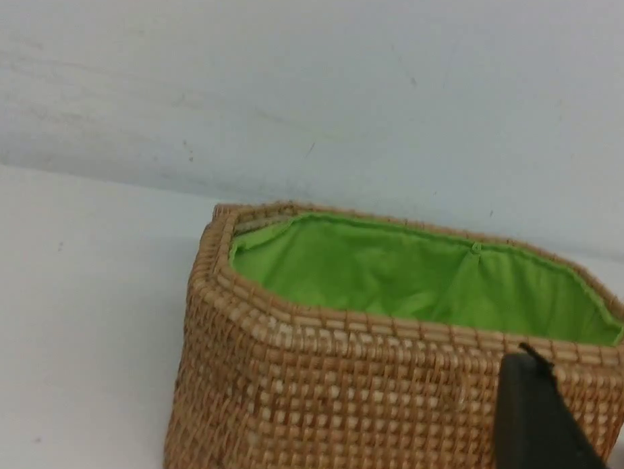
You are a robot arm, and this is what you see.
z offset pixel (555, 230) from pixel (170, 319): 28 centimeters.
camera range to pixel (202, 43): 67 centimeters.
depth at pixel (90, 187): 74 centimeters.
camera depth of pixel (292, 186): 75 centimeters.
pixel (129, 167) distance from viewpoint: 73 centimeters.
